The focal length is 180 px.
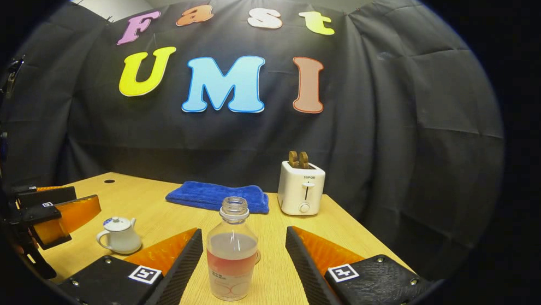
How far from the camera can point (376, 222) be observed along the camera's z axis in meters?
0.604

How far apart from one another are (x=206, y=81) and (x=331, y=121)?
550mm

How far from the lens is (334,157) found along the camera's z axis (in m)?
0.703

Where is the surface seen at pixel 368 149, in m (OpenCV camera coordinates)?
(0.431, -0.017, 0.687)

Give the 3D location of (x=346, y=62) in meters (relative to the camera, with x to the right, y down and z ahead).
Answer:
(0.388, -0.490, 0.692)

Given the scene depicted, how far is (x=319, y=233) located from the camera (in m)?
0.400

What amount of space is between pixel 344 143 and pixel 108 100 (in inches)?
45.32

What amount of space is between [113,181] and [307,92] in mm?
942

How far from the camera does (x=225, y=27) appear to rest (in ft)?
2.115

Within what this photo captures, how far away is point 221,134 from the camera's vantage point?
648 millimetres

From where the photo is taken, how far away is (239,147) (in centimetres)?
66.1

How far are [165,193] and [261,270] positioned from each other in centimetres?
47.6

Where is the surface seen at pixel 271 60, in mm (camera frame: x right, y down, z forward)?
(18, -443, 662)

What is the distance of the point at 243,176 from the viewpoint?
0.676 meters

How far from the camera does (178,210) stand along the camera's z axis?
43.5 centimetres

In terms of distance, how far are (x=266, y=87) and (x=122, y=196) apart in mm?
716

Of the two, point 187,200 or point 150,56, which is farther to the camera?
point 150,56

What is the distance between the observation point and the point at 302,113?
685 mm

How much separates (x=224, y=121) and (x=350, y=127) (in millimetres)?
524

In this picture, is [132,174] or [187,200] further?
[132,174]
